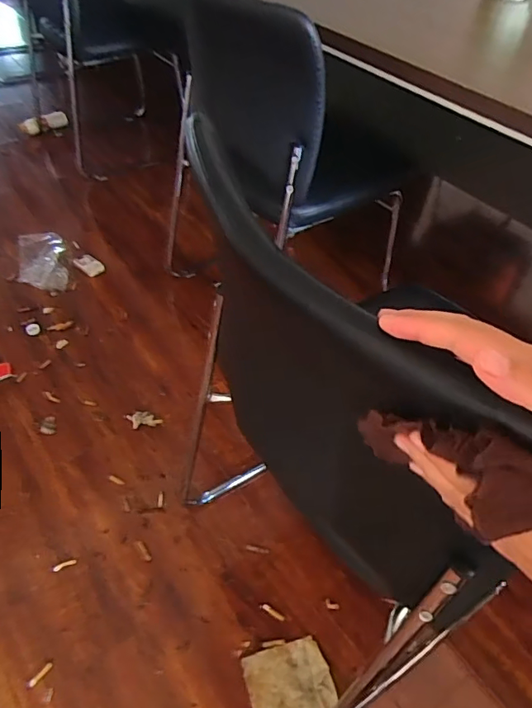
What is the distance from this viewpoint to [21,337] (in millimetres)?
1307

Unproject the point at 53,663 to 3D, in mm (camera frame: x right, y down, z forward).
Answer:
(-352, 513, 834)

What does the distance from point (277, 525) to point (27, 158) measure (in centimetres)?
171.1

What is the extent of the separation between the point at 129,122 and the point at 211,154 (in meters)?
1.929

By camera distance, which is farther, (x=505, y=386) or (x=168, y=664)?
(x=168, y=664)

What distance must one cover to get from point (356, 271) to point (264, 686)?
112.0cm

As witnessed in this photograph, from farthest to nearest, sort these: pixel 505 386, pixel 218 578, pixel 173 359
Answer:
pixel 173 359 > pixel 218 578 > pixel 505 386

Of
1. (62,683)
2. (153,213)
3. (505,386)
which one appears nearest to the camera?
(505,386)

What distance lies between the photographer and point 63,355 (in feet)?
4.219

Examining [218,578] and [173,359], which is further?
[173,359]

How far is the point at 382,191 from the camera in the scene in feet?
3.623

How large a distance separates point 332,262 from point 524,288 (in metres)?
0.758

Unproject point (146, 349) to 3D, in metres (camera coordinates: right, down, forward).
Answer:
(-0.310, -0.012, 1.309)

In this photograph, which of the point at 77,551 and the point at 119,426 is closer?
the point at 77,551

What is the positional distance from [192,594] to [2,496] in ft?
1.442

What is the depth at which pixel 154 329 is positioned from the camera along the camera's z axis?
1.358 metres

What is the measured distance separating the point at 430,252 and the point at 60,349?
129.8 cm

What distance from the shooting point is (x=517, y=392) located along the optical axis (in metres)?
0.217

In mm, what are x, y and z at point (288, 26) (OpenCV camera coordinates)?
(35, -498, 766)

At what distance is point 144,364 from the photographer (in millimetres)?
1275

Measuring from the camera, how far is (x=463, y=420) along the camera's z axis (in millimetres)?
270

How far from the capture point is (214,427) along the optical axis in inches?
44.70

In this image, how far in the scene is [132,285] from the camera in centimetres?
146.9
